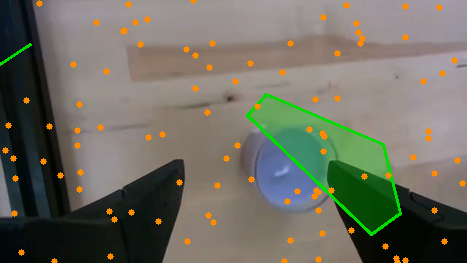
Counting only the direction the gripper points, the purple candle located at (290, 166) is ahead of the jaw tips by 5.8cm.
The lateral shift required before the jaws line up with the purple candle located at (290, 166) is 3.0cm right.
